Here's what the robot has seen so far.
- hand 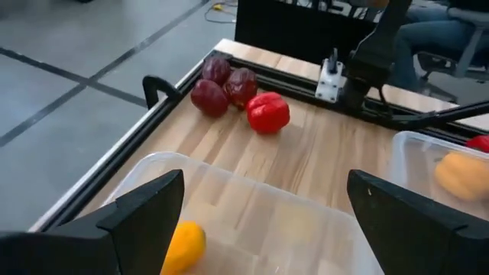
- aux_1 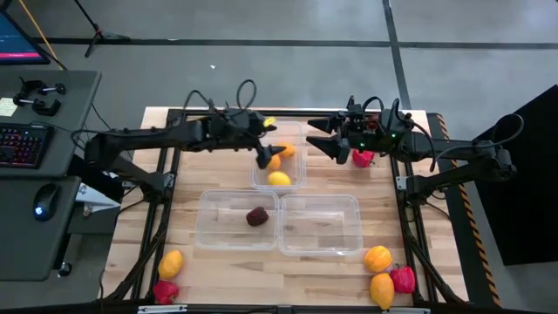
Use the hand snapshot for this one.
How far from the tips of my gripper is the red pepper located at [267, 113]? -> 0.38 m.
